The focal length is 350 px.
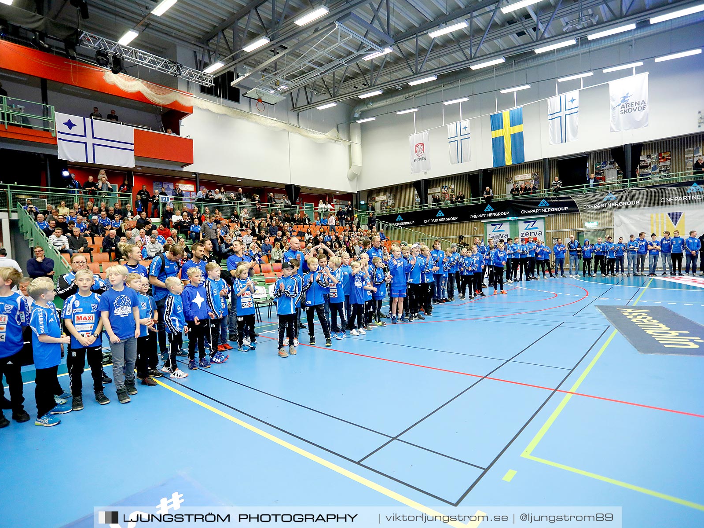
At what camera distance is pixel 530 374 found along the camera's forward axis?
4.66 metres

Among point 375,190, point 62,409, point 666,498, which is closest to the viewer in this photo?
point 666,498

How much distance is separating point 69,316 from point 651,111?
27636 mm

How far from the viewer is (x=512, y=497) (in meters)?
2.35

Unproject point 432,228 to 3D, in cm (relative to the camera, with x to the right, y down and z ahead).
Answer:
(632, -276, 2760)

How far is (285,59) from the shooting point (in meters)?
19.2

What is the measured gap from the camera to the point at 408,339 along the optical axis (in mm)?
6908

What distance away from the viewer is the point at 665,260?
18.2 meters

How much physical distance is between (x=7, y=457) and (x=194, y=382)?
2008 mm

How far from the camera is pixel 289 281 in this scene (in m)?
6.32

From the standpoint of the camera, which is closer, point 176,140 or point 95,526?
point 95,526

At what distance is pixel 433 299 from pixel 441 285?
64cm

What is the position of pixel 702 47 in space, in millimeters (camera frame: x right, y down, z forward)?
(18202, -11257, 18141)

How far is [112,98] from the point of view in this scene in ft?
60.0

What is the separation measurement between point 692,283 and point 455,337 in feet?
40.1

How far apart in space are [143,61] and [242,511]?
1923 centimetres

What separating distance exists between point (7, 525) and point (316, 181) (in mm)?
26473

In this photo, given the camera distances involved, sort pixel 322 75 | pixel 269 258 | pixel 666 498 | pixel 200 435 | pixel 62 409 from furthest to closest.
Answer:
pixel 322 75, pixel 269 258, pixel 62 409, pixel 200 435, pixel 666 498

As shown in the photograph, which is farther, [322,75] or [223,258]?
[322,75]

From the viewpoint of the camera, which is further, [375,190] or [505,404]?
[375,190]

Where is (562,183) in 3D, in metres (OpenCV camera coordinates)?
(14.19, -5.43, 23.66)

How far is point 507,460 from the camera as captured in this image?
9.09 feet

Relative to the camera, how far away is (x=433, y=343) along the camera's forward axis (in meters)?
6.49
